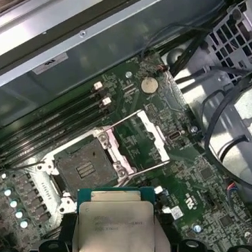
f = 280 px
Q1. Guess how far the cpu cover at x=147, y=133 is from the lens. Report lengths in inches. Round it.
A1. 13 inches

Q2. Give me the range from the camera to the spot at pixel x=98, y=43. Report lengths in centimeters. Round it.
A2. 21 centimeters

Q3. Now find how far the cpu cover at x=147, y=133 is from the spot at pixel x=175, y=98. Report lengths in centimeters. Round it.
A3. 5 centimeters

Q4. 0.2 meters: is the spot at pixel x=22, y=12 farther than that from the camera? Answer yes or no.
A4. yes

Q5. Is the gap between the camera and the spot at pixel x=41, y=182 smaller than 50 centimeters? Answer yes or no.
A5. yes

